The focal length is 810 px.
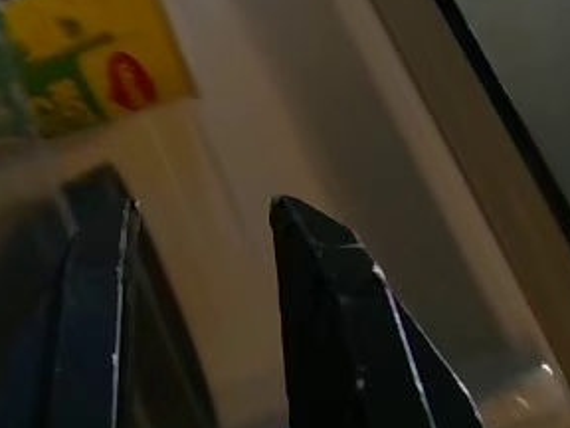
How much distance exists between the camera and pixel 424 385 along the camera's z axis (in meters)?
0.079

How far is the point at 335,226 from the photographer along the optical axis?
0.097 metres

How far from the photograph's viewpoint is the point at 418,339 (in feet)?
0.270

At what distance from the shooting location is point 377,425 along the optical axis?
0.073 meters

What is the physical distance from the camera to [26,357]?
7.6 cm

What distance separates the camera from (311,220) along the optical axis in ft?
0.322

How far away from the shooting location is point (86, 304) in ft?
0.264

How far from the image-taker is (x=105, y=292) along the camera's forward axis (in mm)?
82

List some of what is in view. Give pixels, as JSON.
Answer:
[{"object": "noodle cup", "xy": [32, 60]}]

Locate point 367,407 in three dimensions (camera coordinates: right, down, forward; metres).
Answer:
(0.007, 0.017, 0.074)
